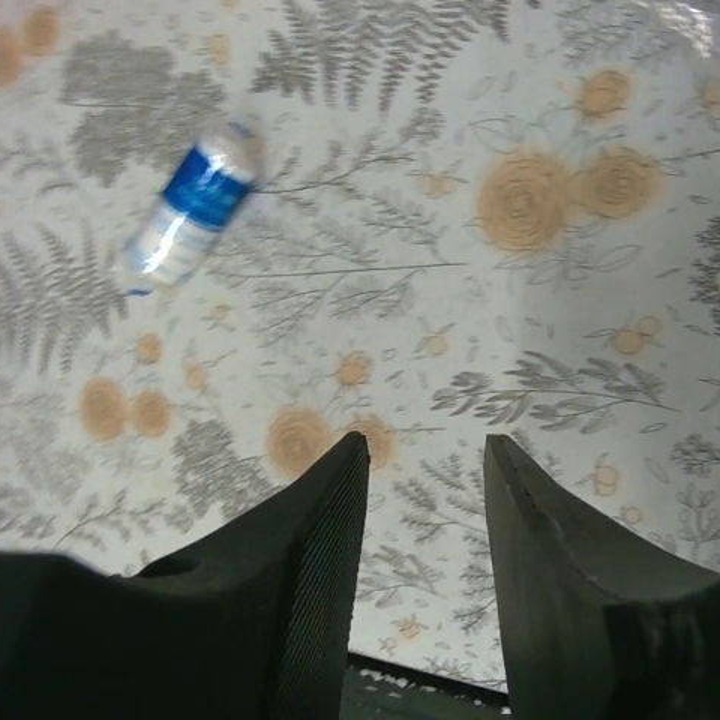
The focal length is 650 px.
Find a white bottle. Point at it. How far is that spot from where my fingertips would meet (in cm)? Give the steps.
Where the fingertips would meet: at (425, 447), depth ≈ 14.9 cm
White bottle: at (168, 246), depth ≈ 34.0 cm
Forward = object depth - fingertip depth = 34.0 - 14.9 = 19.1 cm
Right of the fingertips ≈ -13.6 cm
Down from the fingertips ≈ -8.2 cm
Distance = sqrt(forward^2 + right^2 + down^2) = sqrt(19.1^2 + (-13.6)^2 + (-8.2)^2) = 24.8 cm
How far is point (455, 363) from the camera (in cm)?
31.2
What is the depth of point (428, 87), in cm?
30.7
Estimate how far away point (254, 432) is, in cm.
36.2
